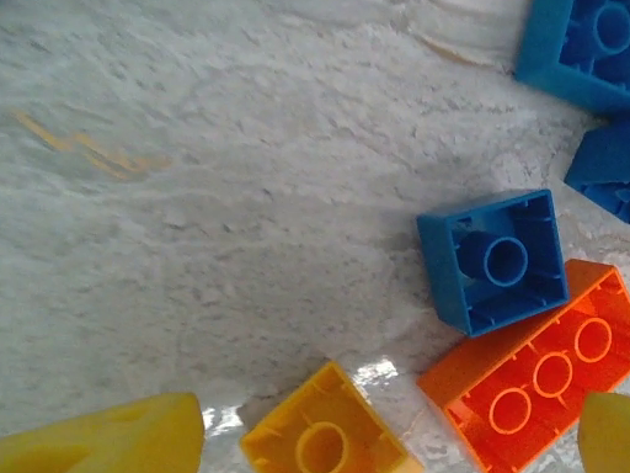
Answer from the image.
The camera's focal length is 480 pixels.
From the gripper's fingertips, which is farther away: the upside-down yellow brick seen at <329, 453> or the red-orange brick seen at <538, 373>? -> red-orange brick
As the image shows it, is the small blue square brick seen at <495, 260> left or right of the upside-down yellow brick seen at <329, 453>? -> right
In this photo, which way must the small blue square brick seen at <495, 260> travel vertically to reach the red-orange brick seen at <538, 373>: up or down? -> down
